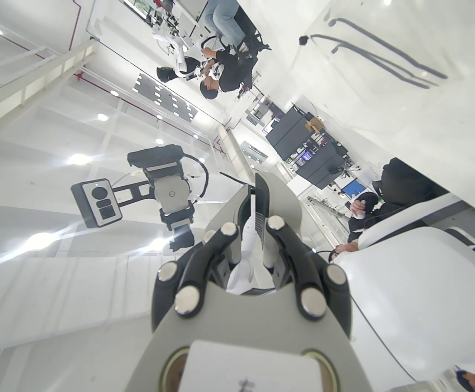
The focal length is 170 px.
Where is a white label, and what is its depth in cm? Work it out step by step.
Position in the image: (252, 368)
Endpoints: (184, 366), (319, 366)
Span in the image = 319 - 184 = 135 px
Actual span: about 3.6 cm
Distance from the camera = focal length * actual span / span in the image = 170 * 3.6 / 135 = 4.5 cm
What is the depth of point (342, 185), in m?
5.24
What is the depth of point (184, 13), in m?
2.07
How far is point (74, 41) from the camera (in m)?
4.56
